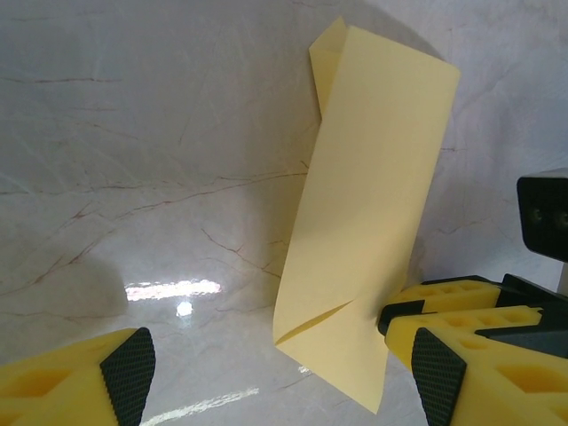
> Operator question: is the paper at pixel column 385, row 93 to the gripper's left in this view?
No
> For the gripper to line up with the paper, what vertical move in the gripper's frame is needed?
Around 6 centimetres up, I think.
> What distance along the pointing axis separates the jaws from the paper?
7 centimetres along the approach axis.
